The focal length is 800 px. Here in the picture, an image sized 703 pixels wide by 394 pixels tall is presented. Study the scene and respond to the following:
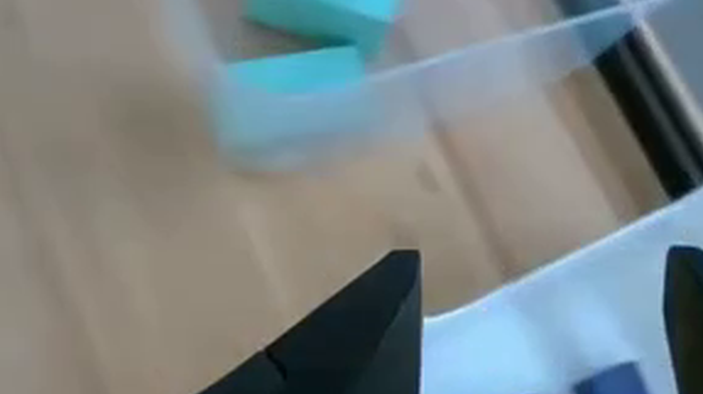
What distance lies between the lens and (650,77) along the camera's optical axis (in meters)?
0.362

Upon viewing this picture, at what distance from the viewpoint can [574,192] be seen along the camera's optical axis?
1.138ft

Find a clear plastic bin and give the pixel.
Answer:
(417,69)

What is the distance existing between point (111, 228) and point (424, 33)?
0.157m

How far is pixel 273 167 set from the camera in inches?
12.65

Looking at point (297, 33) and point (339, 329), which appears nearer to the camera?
point (339, 329)

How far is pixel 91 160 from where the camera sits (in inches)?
12.10

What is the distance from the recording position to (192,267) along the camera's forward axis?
0.988ft

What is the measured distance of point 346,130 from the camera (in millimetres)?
331

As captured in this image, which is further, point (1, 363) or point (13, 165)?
point (13, 165)

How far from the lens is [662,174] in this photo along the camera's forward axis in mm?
358

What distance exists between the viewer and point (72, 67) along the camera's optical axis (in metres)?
0.319

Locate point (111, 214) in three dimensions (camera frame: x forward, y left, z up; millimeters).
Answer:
(302, 84, -5)

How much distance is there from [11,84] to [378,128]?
0.138 m

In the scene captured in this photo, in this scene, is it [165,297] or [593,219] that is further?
[593,219]

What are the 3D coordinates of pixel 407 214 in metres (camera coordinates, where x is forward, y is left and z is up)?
(0.326, -0.024, -0.007)

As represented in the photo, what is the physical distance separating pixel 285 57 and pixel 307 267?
8.5 cm

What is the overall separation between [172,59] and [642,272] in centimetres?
21.6
